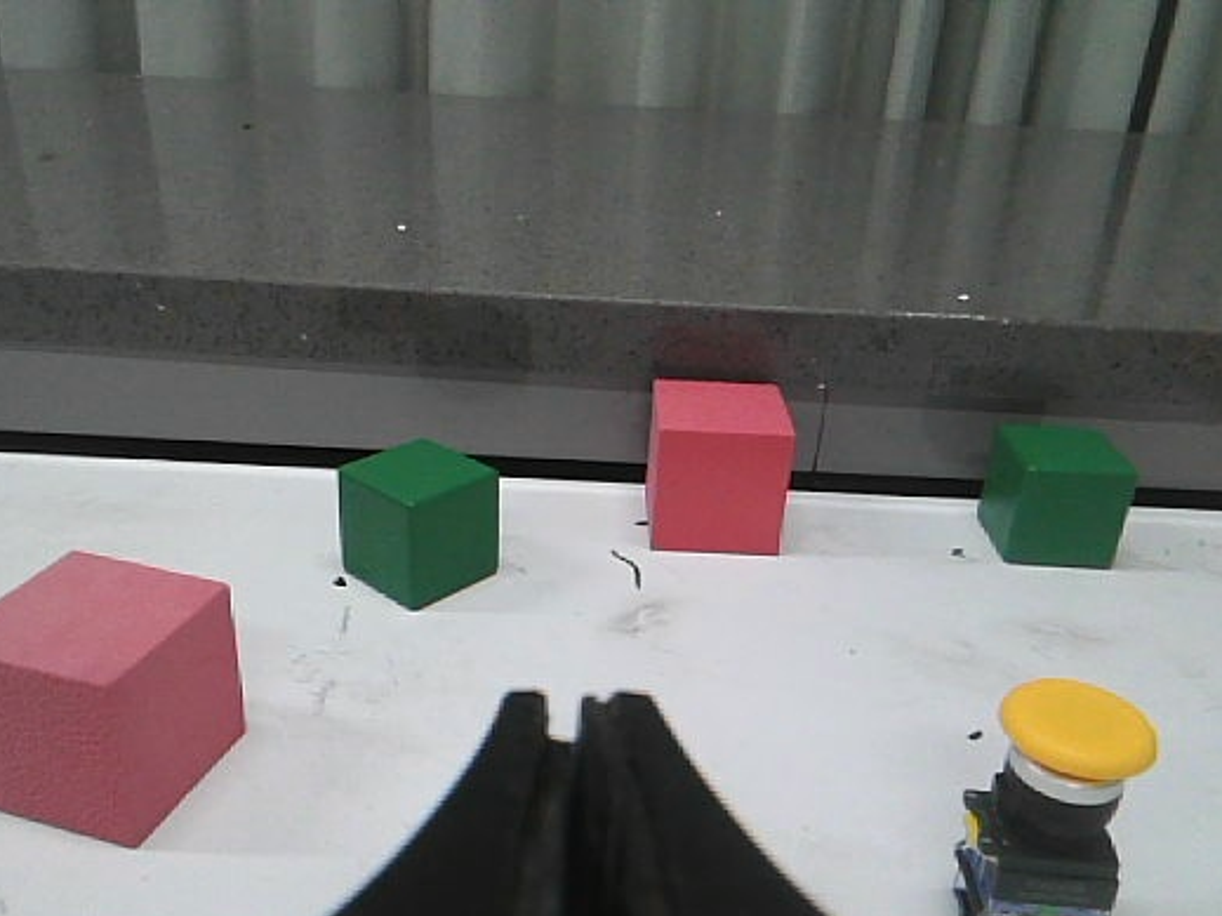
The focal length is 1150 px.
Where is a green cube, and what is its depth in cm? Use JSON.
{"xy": [417, 505], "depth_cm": 44.5}
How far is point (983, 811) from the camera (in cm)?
32.1
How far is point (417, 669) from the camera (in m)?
0.43
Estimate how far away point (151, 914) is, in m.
0.32
